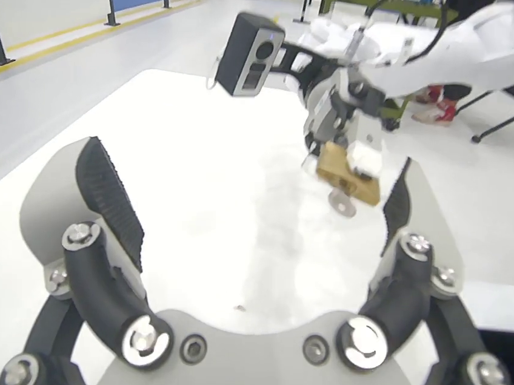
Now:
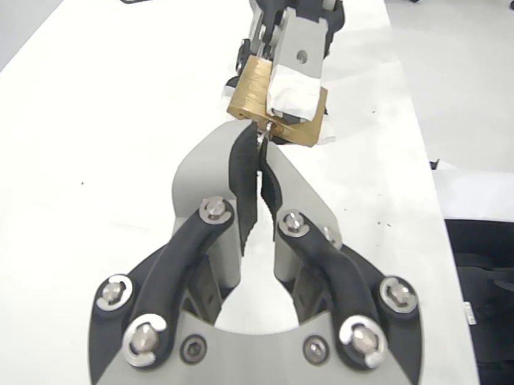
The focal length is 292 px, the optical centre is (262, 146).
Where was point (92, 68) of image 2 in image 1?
[136, 149]
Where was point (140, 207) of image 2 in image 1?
[178, 274]
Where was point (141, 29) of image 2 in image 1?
[180, 124]
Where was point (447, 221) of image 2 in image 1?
hidden
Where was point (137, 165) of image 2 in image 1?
[176, 235]
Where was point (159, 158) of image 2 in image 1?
[196, 231]
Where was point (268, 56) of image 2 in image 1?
[340, 140]
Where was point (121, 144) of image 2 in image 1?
[161, 216]
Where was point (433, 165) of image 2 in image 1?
hidden
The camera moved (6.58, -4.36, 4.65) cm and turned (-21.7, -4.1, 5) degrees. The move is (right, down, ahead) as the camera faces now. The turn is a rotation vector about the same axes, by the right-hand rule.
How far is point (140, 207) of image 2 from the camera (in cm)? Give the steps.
Same point in image 1: (178, 274)
Lens distortion: small
With the camera's turn undone = (178, 274) rotated by (21.7, 4.1, -5) degrees = (212, 160)
Shift in x = 212 - 140 = 72 px
Pixels from centre = 212 - 262 = -50 px
Depth = (focal length * move right - pixels from centre * move ahead) / shift = (292 * 6.58 - (-50) * 4.65) / 72 = (1921.36 - (-232.5)) / 72 = 2153.86 / 72 = 29.9 cm
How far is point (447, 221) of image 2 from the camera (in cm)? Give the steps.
Same point in image 1: hidden, so can't triangulate
Depth by eye ~ 56.4 cm
